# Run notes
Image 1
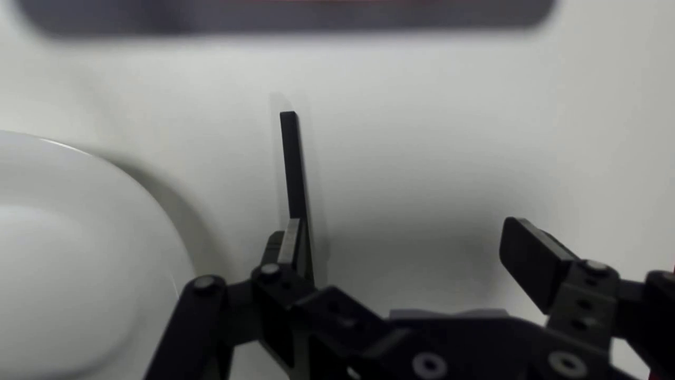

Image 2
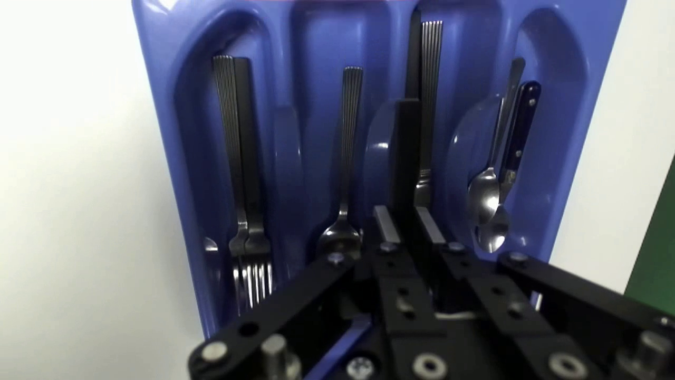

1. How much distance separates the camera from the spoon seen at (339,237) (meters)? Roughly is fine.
The depth is 0.29 m.
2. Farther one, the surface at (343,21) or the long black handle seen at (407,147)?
That would be the surface at (343,21).
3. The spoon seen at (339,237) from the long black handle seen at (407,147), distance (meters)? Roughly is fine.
About 0.15 m.
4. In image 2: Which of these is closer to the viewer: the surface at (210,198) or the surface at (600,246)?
The surface at (210,198) is closest.
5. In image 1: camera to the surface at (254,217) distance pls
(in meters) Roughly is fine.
It's 0.22 m away.
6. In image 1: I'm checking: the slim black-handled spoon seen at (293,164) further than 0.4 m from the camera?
no
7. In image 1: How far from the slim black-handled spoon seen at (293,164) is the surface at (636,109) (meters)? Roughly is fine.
Approximately 0.23 m.
